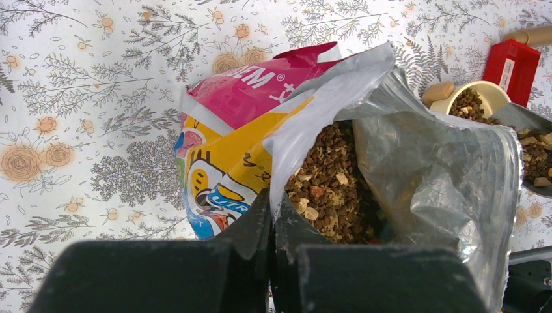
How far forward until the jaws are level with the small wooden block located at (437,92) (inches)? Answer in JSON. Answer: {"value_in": 10.2}
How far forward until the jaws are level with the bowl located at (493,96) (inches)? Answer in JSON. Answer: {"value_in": 10.4}
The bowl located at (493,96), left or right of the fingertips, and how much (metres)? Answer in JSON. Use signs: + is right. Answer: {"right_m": 0.331}
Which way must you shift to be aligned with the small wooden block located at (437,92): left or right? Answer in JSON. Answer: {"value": "right"}
